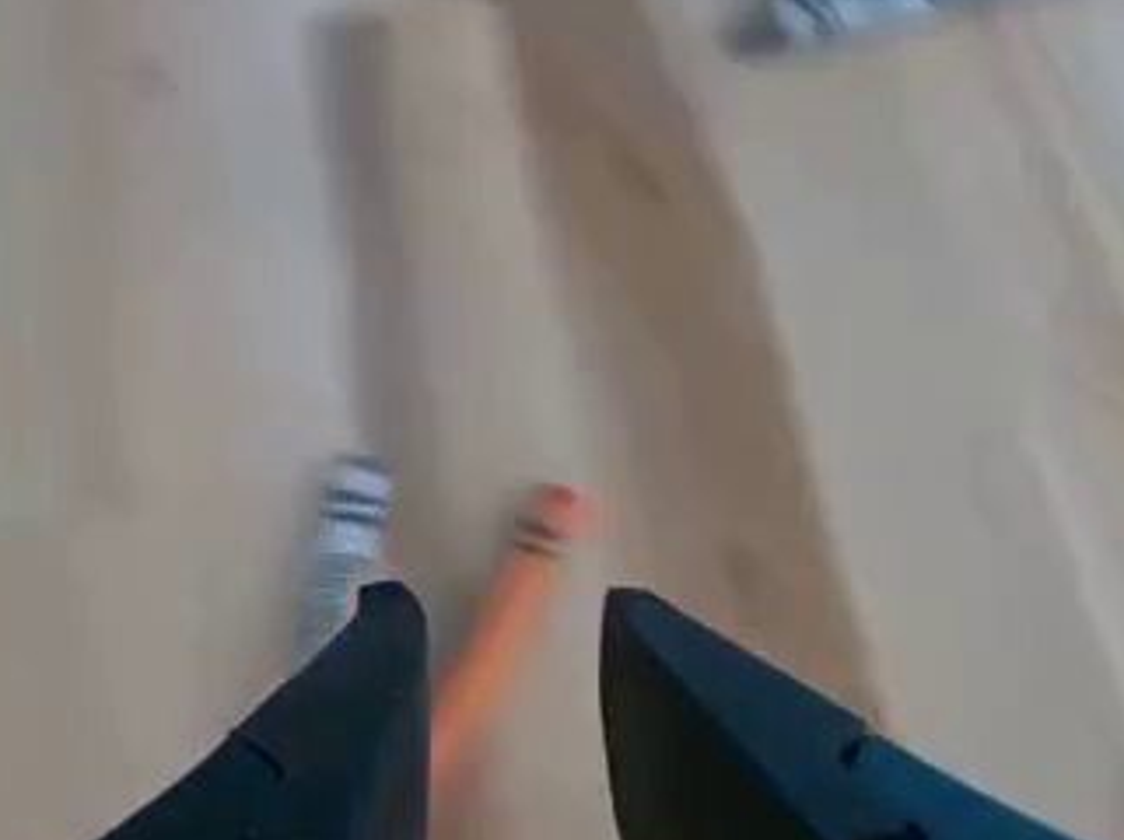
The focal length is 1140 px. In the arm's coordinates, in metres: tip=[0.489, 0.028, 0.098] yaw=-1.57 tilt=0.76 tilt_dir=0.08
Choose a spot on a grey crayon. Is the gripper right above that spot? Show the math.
Grey crayon: pixel (337, 551)
Where the gripper would land: (521, 768)
Gap right in the picture ≈ -0.034 m
Gap up in the picture ≈ 0.041 m
Picture right, in the arm's axes = (cos(yaw), sin(yaw)) = (cos(-1.57), sin(-1.57)) = (0.001, -1.000)
Picture up, in the arm's axes = (-sin(yaw), cos(yaw)) = (1.000, 0.001)
Move = gap right × picture right + gap up × picture up = -0.034 × (0.001, -1.000) + 0.041 × (1.000, 0.001) = (0.041, 0.034) m
Target = tip + move = (0.489, 0.028) + (0.041, 0.034) = (0.530, 0.062) m
Distance to move = √(0.041² + 0.034²) = 0.053 m
Lined up (within 0.02 m)? 0.053 ≥ 0.02, so no
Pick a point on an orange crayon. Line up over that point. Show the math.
Orange crayon: pixel (502, 624)
Where the gripper would land: (521, 768)
Gap right in the picture ≈ -0.003 m
Gap up in the picture ≈ 0.026 m
Picture right, in the arm's axes = (cos(yaw), sin(yaw)) = (cos(-1.57), sin(-1.57)) = (0.001, -1.000)
Picture up, in the arm's axes = (-sin(yaw), cos(yaw)) = (1.000, 0.001)
Move = gap right × picture right + gap up × picture up = -0.003 × (0.001, -1.000) + 0.026 × (1.000, 0.001) = (0.026, 0.003) m
Target = tip + move = (0.489, 0.028) + (0.026, 0.003) = (0.515, 0.031) m
Distance to move = √(0.026² + 0.003²) = 0.026 m
Lined up before the move (within 0.02 m)? 0.026 ≥ 0.02, so no
